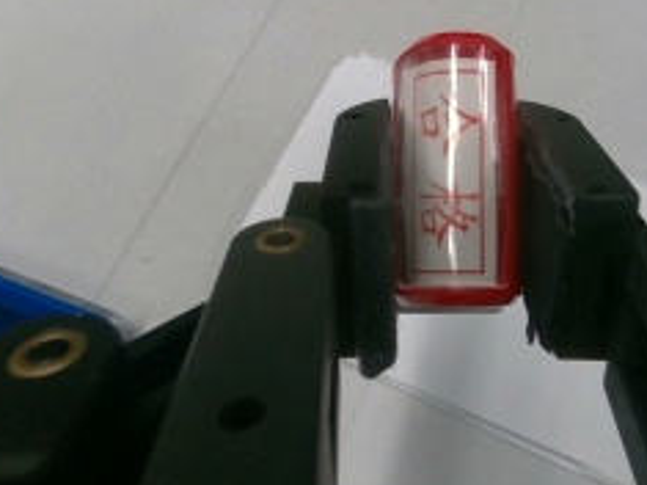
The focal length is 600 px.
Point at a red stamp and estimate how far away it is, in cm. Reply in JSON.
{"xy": [455, 174], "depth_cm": 10.1}
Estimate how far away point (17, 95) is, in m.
0.215
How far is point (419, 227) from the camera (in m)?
0.101
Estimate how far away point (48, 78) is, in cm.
21.9
